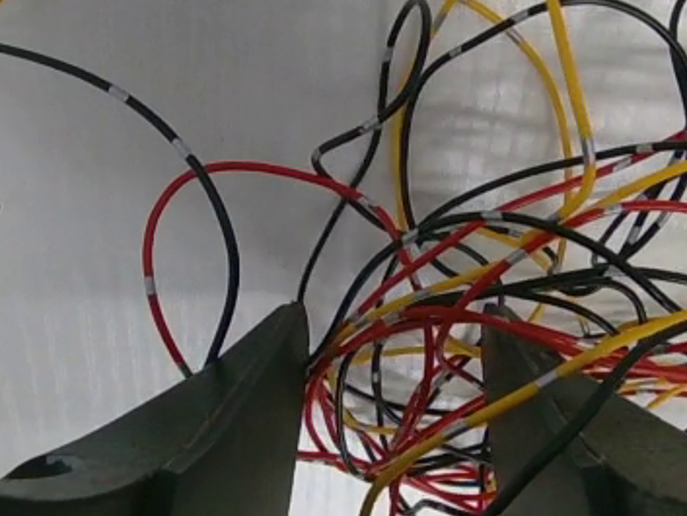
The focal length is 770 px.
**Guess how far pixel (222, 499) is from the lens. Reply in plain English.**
That's 0.085 m.

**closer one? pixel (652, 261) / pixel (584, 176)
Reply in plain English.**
Pixel (584, 176) is in front.

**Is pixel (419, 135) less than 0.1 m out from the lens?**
Nope

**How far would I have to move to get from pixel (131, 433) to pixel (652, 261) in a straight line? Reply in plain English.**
The distance is about 0.122 m.

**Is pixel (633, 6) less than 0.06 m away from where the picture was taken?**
Nope

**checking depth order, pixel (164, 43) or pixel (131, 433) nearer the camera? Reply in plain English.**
It looks like pixel (131, 433) is nearer.

